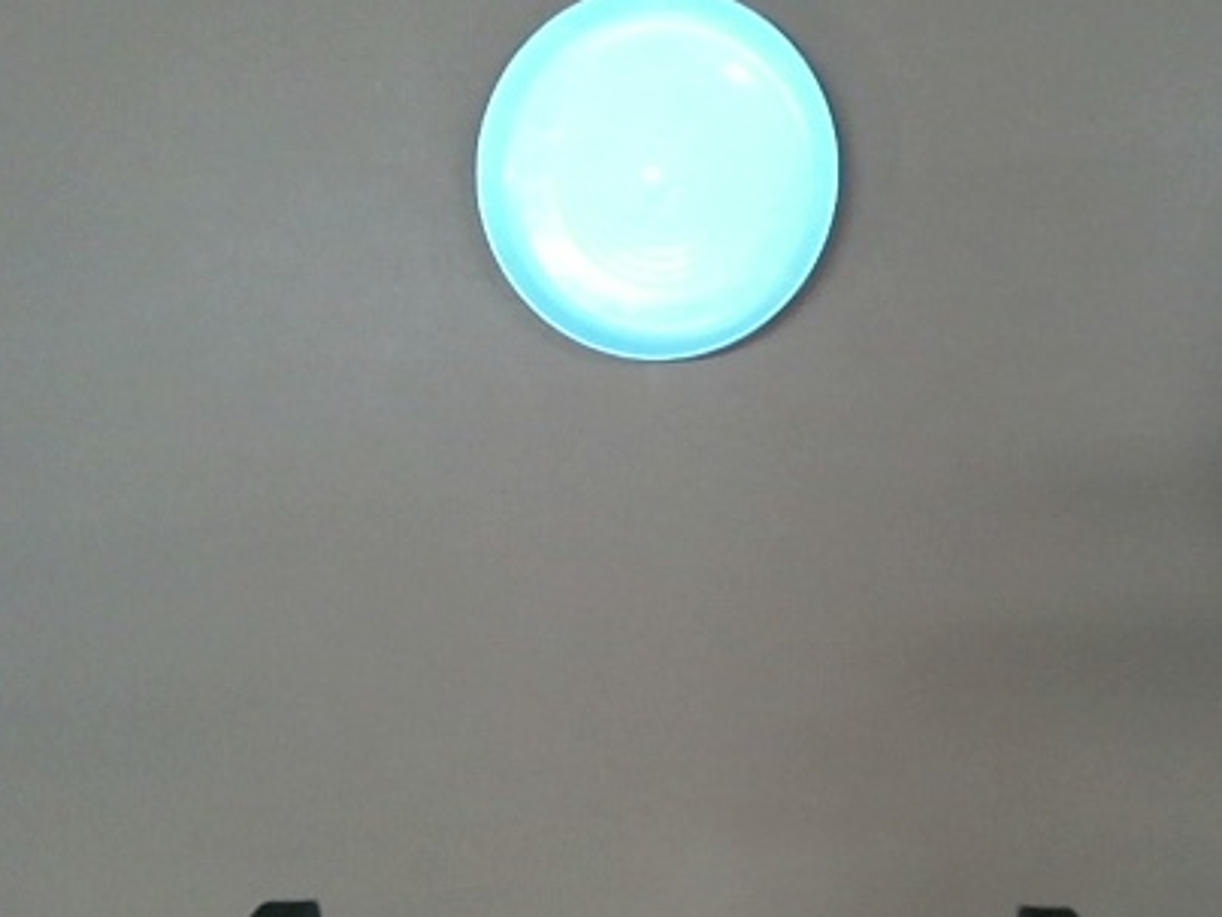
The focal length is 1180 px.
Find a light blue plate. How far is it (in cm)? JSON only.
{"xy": [654, 146], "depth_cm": 60.2}
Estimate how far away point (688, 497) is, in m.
0.635
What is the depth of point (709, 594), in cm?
64.2
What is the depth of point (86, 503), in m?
0.661
